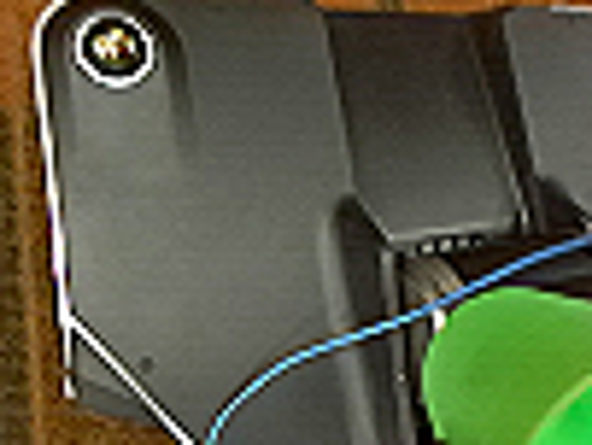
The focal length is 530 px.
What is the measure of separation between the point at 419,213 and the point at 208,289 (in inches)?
7.79

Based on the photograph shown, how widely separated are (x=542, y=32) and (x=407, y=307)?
34.2cm

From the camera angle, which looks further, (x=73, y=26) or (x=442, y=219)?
(x=442, y=219)

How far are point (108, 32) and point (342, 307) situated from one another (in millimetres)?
266

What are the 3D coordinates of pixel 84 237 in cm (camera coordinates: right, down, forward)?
(-14.5, 1.1, 39.3)

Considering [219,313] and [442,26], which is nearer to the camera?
[219,313]

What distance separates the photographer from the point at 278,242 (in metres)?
0.41

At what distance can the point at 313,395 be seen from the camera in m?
0.40

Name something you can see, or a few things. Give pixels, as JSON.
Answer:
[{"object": "thin blue cable", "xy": [313, 354]}]

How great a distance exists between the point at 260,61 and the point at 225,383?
25.0 cm

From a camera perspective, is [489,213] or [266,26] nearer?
[266,26]

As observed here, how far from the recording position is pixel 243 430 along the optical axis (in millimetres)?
388

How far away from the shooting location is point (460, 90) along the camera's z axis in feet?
1.69

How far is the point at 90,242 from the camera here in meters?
0.39

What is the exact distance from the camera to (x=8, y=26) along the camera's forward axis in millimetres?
654

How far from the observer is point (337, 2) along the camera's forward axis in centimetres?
76.4

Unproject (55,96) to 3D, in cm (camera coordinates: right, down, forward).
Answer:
(-16.6, -8.8, 40.0)

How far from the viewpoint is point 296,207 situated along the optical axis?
1.377ft
